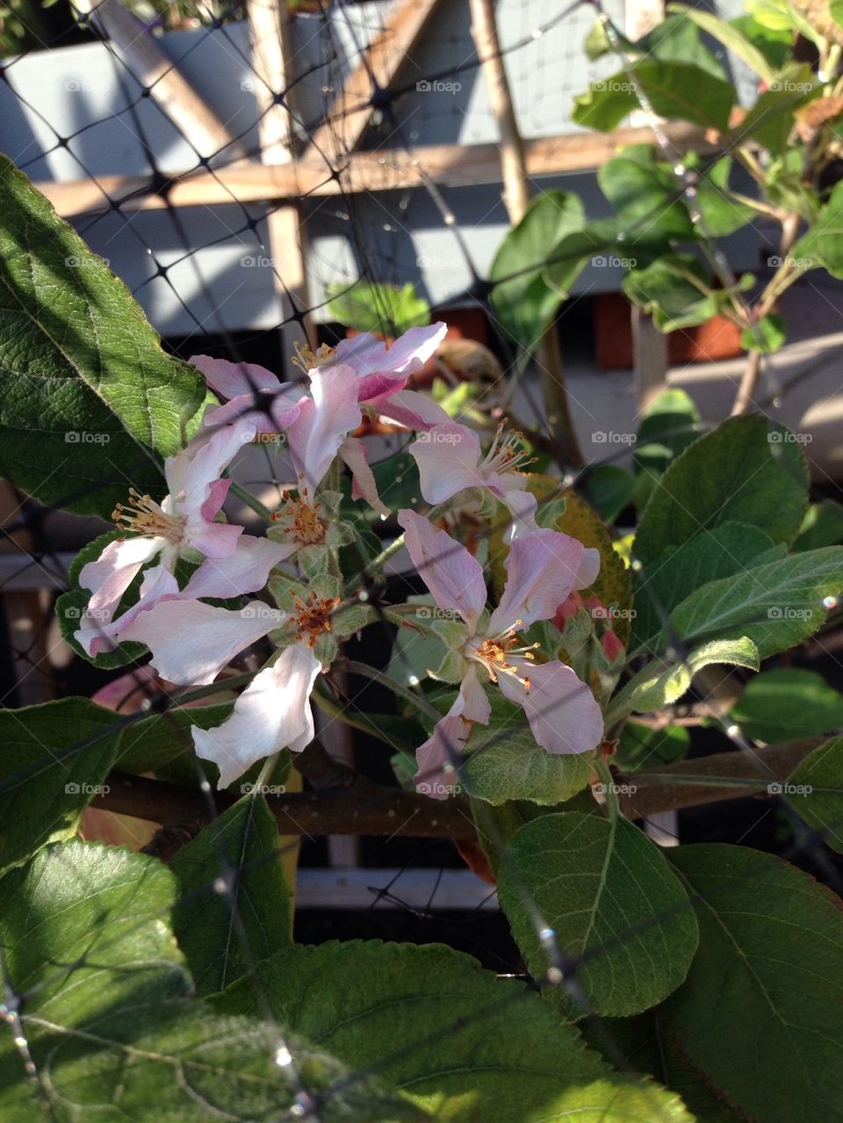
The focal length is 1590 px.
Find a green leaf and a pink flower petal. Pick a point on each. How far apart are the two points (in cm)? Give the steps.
Green leaf: at (598, 910), depth ≈ 30.5 cm
Pink flower petal: at (198, 637), depth ≈ 28.7 cm
Gap in the image plane ≈ 9.1 cm
Depth gap = 30.5 − 28.7 = 1.8 cm
Distance = √(gap in the image plane² + depth gap²) = √(9.1² + 1.8²) = 9.3 cm
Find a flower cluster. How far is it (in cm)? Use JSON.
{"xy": [310, 558], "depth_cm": 29.5}
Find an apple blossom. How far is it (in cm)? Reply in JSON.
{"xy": [500, 640], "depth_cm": 30.8}
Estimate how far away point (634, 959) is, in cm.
29.4
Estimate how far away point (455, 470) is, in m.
0.297
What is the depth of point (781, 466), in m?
0.406
